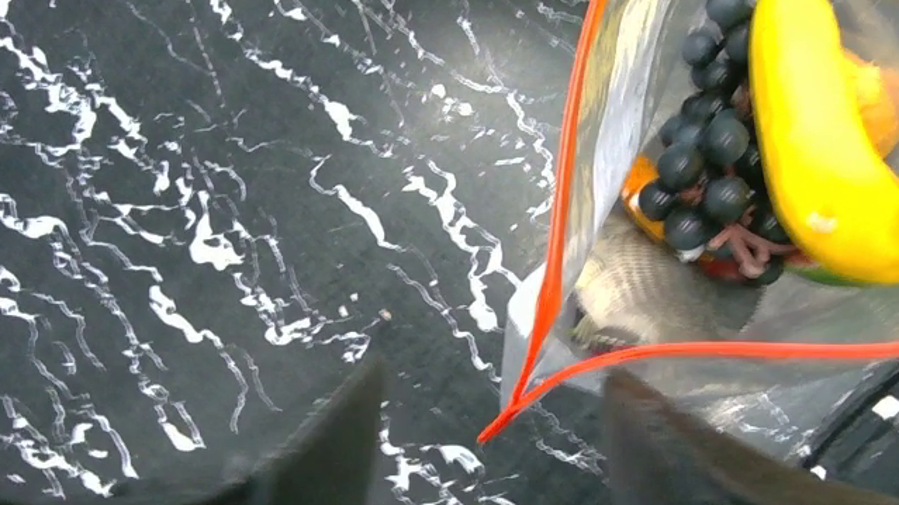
**how much further forward from the fingertips to the yellow banana at <874, 227>
Use mm. Answer in JSON.**
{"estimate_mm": 71}

**The gripper must shift which way to line up with the yellow banana at <874, 227>, left or right? Answer in JSON.**
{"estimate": "right"}

